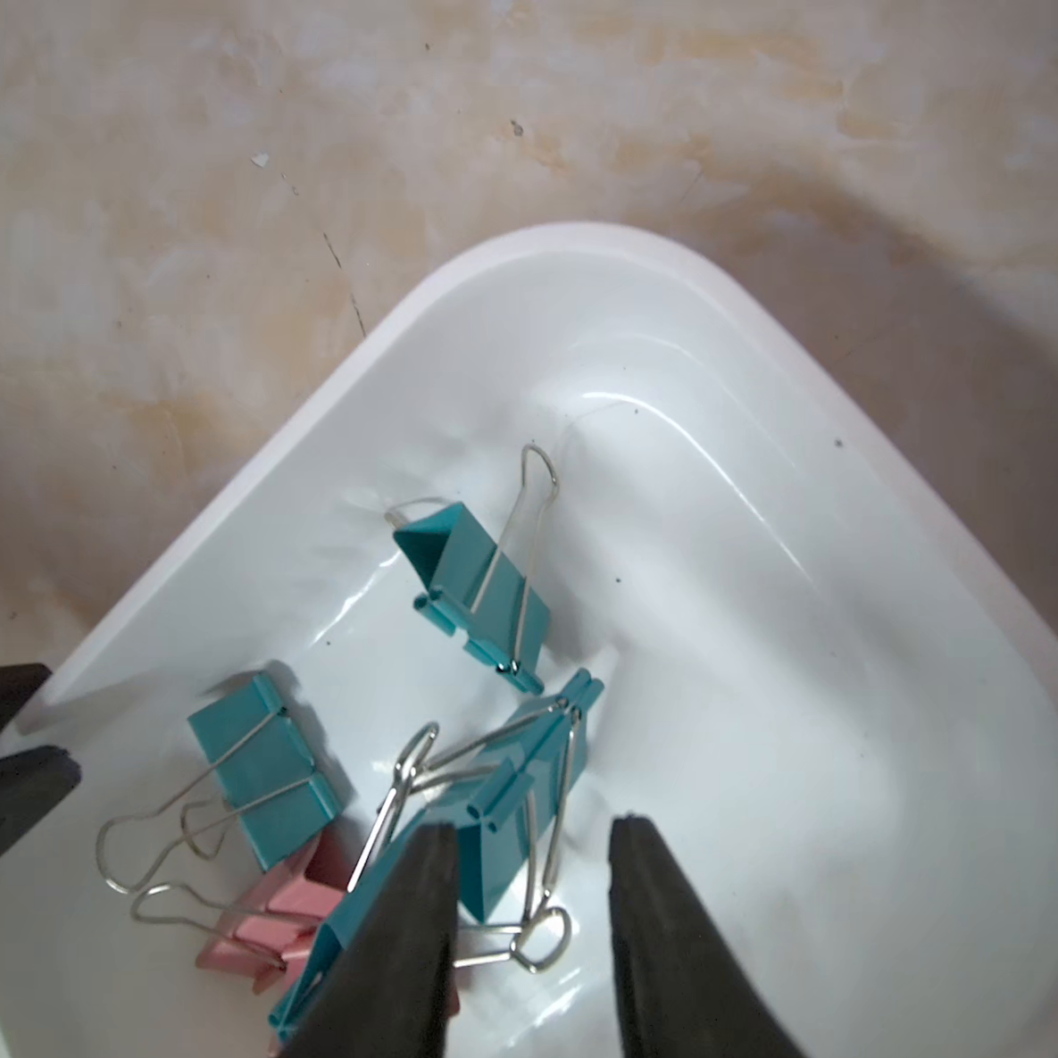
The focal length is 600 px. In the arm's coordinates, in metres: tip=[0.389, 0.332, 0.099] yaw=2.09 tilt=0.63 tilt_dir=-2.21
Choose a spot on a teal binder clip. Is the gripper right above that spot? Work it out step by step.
Teal binder clip: pixel (480, 600)
Spot straight below the gripper: (606, 748)
Offset right in the picture ≈ -0.025 m
Offset up in the picture ≈ 0.039 m
Picture right, in the arm's axes = (cos(yaw), sin(yaw)) = (cos(2.09), sin(2.09)) = (-0.496, 0.868)
Picture up, in the arm's axes = (-sin(yaw), cos(yaw)) = (-0.868, -0.496)
Move = offset right × picture right + offset up × picture up = -0.025 × (-0.496, 0.868) + 0.039 × (-0.868, -0.496) = (-0.021, -0.041) m
New position = tip + move = (0.389, 0.332) + (-0.021, -0.041) = (0.368, 0.291) m
Distance to move = √((-0.021)² + (-0.041)²) = 0.046 m
Lined up (within 0.02 m)? 0.046 ≥ 0.02, so no
